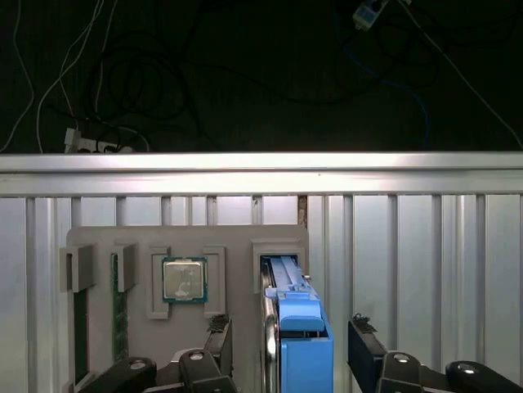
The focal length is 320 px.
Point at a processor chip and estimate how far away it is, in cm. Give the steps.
Position in the image: (183, 280)
Edge pixels: (163, 280), (207, 280)
Apparent span = 207 - 163 = 44 px
True span ≈ 3.6 cm
Depth = focal length * true span / apparent span = 320 * 3.6 / 44 = 26.2 cm
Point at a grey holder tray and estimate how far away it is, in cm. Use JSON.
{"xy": [246, 237], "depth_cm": 27.4}
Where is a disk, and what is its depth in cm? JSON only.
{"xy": [301, 340], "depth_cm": 12.5}
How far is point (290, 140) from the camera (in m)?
1.107
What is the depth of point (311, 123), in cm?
110.7
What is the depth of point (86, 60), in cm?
110.2
